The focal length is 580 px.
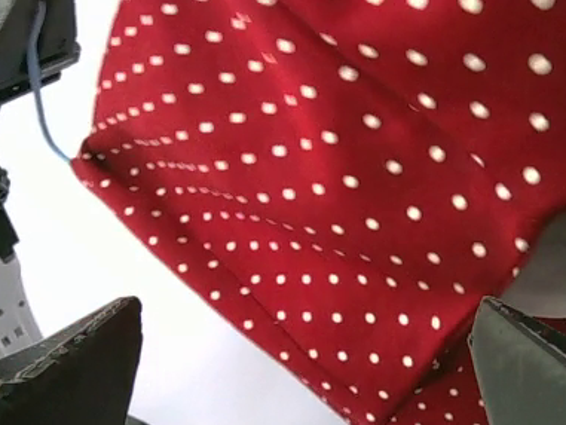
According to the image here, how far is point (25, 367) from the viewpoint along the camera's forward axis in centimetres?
9.8

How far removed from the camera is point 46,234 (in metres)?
0.73

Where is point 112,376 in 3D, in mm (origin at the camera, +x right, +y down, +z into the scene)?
(-38, 36, 128)

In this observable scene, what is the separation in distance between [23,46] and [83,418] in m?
0.18

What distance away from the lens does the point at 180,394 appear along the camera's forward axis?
741mm

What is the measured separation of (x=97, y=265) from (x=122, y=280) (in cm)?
3.6

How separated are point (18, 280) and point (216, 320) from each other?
0.34 meters

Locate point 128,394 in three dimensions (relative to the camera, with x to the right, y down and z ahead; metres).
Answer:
(-0.037, 0.044, 0.139)

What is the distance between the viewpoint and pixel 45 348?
108mm

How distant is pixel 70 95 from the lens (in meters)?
0.70

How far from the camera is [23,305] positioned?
0.42 metres

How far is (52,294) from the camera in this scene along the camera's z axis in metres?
0.74

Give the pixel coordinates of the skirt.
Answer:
[421, 95]

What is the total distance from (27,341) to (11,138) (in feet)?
1.24

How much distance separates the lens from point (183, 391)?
0.74 metres
